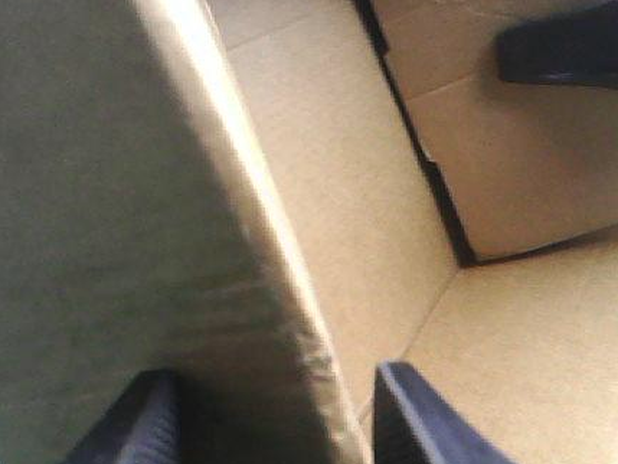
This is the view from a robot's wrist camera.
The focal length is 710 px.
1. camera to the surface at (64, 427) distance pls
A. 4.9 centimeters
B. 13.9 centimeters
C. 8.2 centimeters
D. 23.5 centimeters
B.
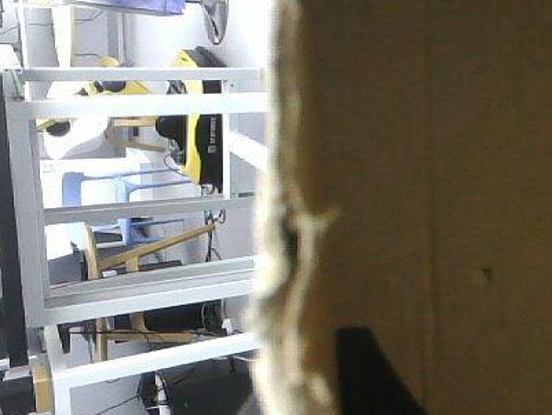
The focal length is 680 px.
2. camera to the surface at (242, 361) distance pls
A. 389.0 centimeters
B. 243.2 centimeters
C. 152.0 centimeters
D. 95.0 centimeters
B.
